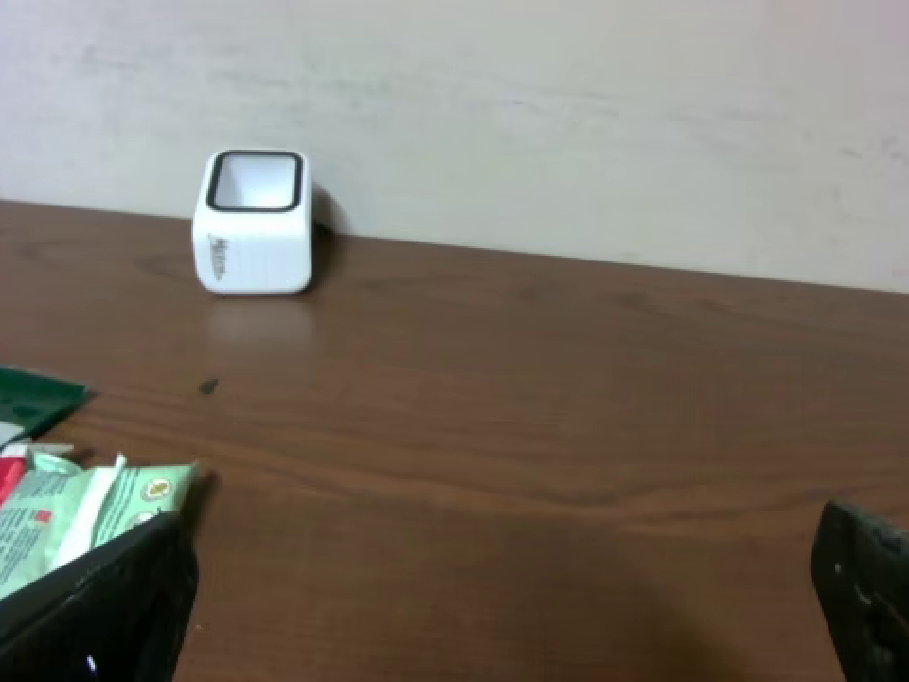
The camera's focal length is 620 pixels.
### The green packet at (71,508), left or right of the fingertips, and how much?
Left 19cm

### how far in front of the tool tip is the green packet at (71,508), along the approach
14cm

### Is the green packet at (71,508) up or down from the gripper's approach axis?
Down

